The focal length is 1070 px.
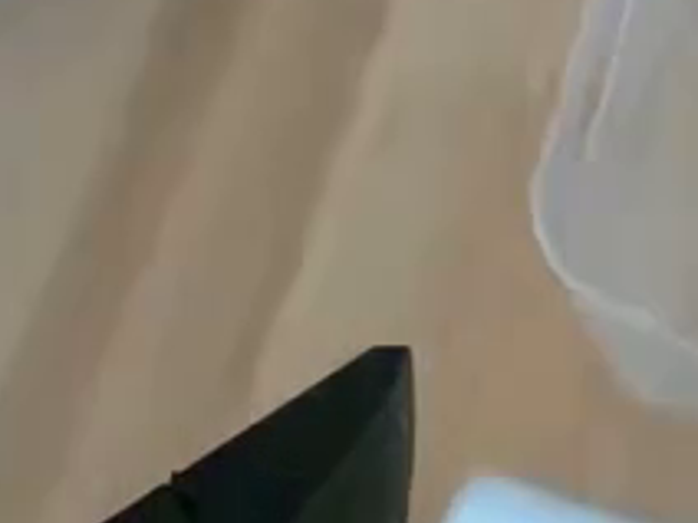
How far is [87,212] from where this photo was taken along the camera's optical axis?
333mm

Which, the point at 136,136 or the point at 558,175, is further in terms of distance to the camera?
the point at 136,136

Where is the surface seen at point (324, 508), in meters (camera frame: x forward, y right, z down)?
(0.075, -0.001, 0.017)

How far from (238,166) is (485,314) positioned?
0.089 meters

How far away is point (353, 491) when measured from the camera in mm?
81

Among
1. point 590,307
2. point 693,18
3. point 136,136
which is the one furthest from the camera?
point 136,136

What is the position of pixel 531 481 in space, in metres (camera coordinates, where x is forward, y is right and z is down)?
(0.266, 0.046, 0.055)

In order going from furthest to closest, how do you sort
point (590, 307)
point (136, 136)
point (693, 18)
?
point (136, 136) > point (693, 18) > point (590, 307)

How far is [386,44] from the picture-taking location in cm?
33.5

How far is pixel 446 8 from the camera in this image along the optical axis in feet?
1.100

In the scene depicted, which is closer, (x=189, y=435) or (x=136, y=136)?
(x=189, y=435)

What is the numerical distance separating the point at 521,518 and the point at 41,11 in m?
0.240

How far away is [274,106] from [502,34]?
0.072m

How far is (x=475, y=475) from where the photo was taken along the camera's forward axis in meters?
0.270

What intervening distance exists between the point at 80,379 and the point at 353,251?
8.0 cm

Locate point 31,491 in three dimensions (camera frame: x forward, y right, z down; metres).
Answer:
(0.298, -0.079, 0.059)

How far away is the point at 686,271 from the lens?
27.9 cm

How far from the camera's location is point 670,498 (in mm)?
255

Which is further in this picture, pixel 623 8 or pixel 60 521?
pixel 623 8

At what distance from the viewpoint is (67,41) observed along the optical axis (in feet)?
1.193

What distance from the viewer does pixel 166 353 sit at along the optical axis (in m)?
0.306

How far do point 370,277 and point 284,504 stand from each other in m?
0.229

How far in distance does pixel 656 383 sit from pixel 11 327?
0.585 ft
